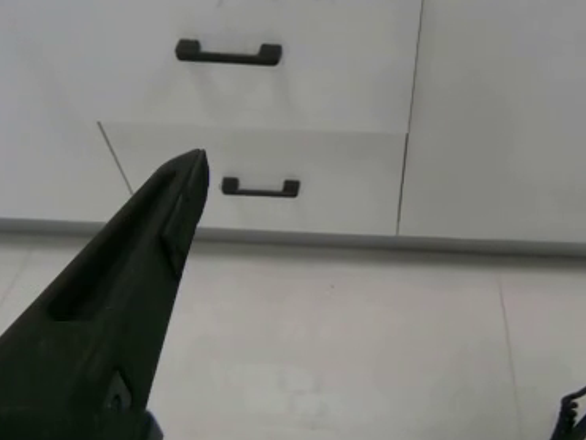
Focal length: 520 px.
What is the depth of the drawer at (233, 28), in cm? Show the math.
True span ≈ 40.1 cm
Endpoints: (6, 20), (418, 35)
Span in the image = √((418 - 6)² + (35 - 20)²) = 412 px
Distance = focal length × true span / span in the image = 520 × 40.1 / 412 = 50.6 cm
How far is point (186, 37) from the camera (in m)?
0.50
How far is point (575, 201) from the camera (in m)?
0.69
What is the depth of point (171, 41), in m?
0.51
